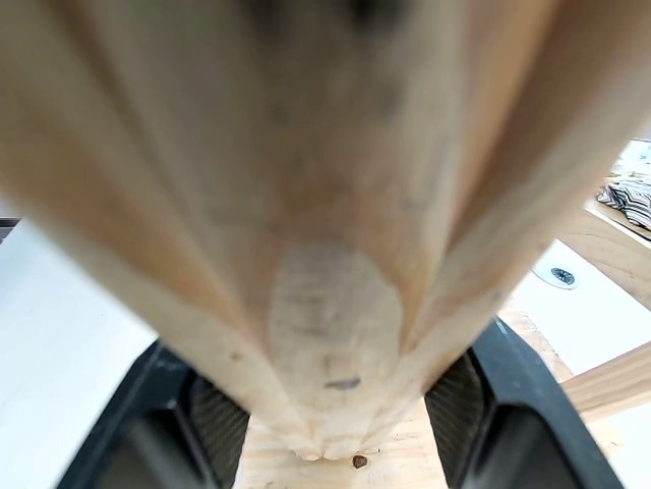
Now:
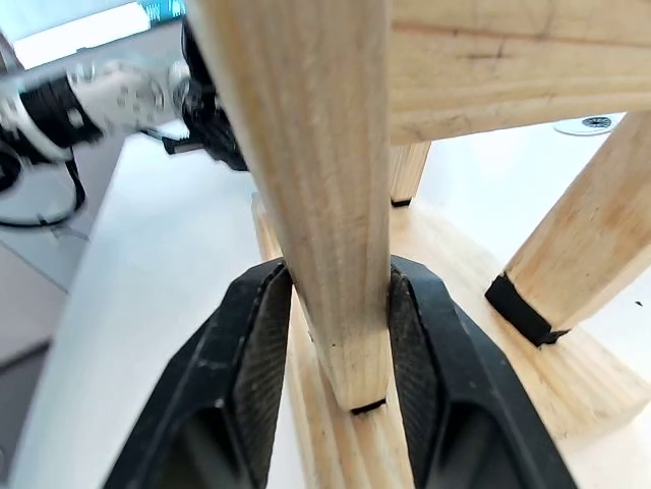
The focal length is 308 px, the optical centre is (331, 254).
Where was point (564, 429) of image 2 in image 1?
out of view
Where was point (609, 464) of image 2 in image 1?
out of view
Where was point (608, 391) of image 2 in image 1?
out of view
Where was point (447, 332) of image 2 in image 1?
on the gripper
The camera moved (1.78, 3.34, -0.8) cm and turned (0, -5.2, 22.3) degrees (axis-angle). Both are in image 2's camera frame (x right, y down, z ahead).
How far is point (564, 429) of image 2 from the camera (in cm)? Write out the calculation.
Match in image 1: out of view, so can't triangulate
Estimated depth ≈ 14.9 cm
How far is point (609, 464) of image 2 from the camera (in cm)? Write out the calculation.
Match in image 1: out of view, so can't triangulate
Estimated depth ≈ 13.2 cm
